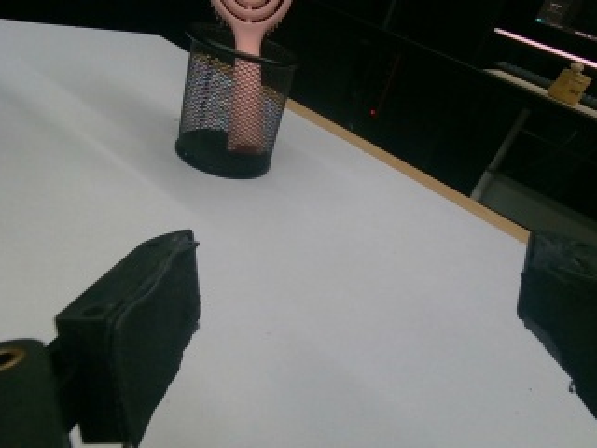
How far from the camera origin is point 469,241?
1.207 feet

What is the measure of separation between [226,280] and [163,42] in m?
0.523

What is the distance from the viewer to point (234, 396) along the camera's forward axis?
0.589 ft

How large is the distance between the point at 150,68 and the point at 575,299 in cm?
53.5

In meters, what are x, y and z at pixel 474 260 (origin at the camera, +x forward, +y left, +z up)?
(0.342, -0.153, -0.032)

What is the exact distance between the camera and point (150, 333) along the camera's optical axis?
7.2 centimetres

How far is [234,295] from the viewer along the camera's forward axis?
23.0cm

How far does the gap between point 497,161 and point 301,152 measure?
1.383 metres

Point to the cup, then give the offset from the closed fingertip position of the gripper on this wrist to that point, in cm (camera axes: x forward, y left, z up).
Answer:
[236, 112], offset (20.0, 6.3, 9.3)

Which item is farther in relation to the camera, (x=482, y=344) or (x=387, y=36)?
(x=387, y=36)

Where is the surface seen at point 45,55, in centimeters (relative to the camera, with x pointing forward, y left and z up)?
(44.0, 26.4, 17.7)

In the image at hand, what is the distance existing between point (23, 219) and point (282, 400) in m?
0.174

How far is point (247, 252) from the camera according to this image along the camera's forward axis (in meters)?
0.265

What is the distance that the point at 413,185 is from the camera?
0.442 m

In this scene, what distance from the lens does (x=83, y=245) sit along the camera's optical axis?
0.754 feet

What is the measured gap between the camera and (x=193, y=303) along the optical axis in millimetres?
91

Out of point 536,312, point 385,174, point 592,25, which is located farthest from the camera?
point 592,25

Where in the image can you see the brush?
(250, 51)

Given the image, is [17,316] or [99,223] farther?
[99,223]
